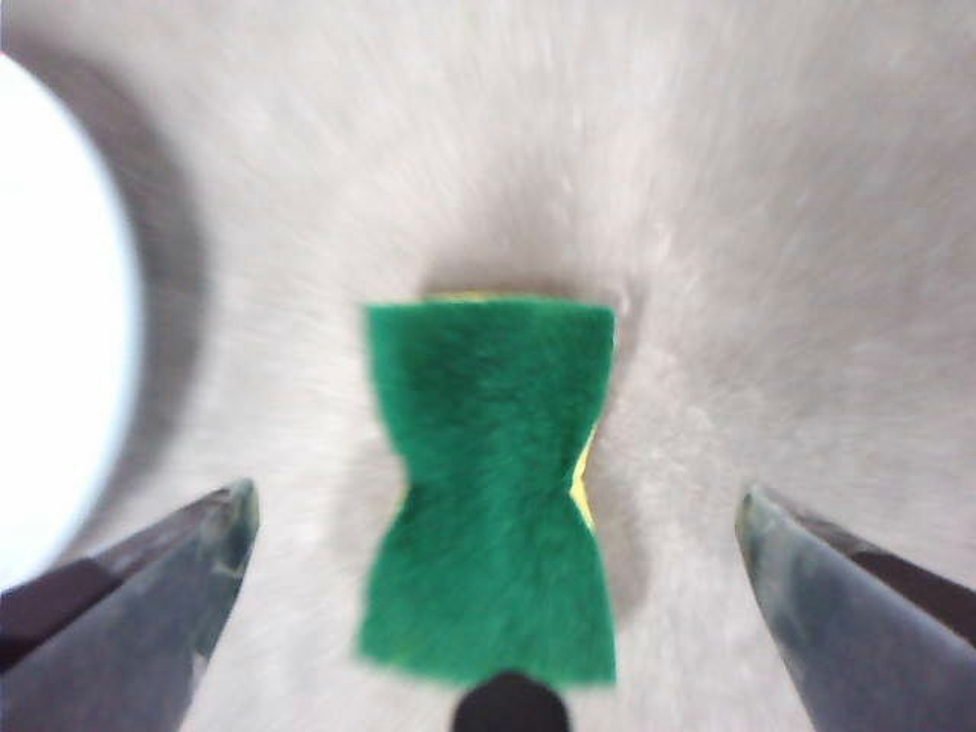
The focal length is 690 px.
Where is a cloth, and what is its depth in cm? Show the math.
Location: (490, 490)
Opposite edges: (486, 296), (486, 679)
Size in pixels = 679 - 296 = 383 px
Real size ~ 9.6 cm
Depth = focal length * real size / size in pixels = 690 * 9.6 / 383 = 17.3 cm
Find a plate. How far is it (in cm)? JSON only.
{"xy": [52, 319], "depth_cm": 21.9}
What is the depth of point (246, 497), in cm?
12.1
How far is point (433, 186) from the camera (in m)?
0.215
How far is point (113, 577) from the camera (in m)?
0.090
